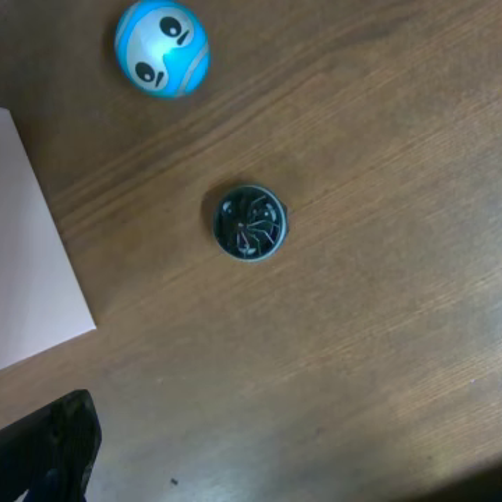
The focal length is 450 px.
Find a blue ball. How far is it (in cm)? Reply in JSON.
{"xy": [162, 50], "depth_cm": 27.5}
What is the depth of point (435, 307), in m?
0.322
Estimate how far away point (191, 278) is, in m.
0.350
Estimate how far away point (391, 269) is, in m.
0.324
